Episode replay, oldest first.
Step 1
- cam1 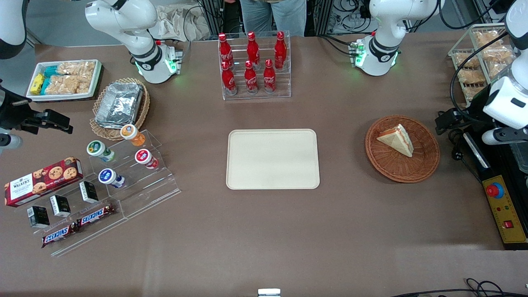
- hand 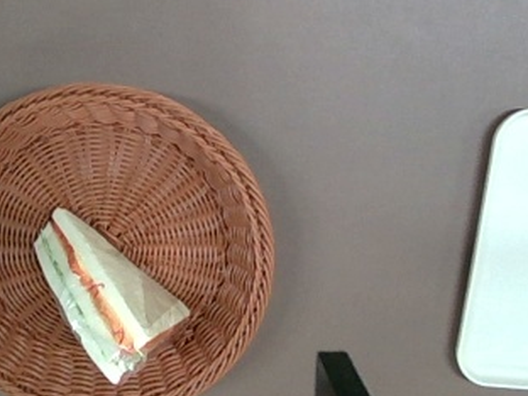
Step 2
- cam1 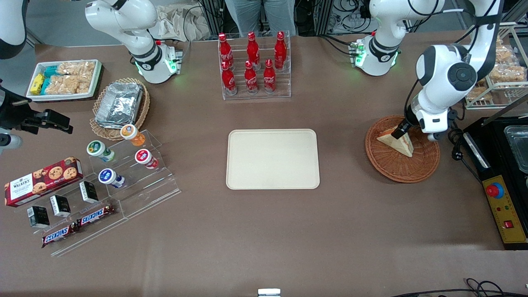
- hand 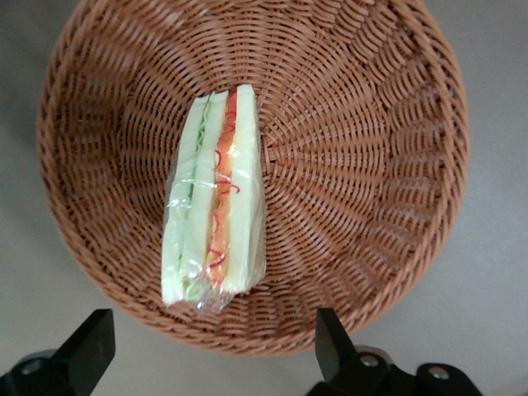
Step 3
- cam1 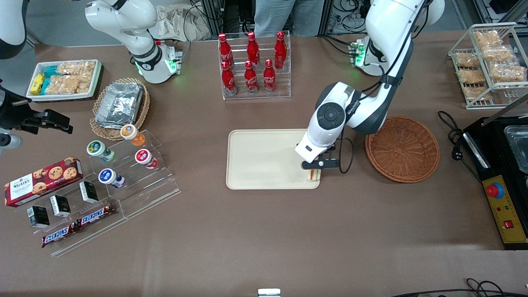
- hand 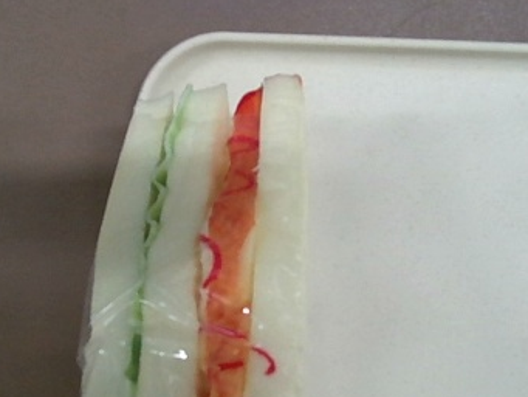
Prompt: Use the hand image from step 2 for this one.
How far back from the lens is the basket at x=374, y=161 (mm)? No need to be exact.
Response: Looks like 266 millimeters.

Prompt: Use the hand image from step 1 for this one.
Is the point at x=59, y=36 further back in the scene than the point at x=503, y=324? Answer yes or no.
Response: no

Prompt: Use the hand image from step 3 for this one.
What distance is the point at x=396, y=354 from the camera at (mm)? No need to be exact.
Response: Close to 259 millimeters.

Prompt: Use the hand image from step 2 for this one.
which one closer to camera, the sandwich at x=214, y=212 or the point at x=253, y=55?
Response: The sandwich at x=214, y=212 is closer.

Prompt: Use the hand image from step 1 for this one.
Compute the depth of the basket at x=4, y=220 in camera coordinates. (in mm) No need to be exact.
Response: About 562 millimeters.

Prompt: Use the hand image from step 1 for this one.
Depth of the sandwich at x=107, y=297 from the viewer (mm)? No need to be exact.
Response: It's roughly 502 millimeters from the lens.

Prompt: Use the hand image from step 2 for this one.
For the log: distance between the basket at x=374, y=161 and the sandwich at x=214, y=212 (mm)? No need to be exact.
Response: Approximately 137 millimeters.

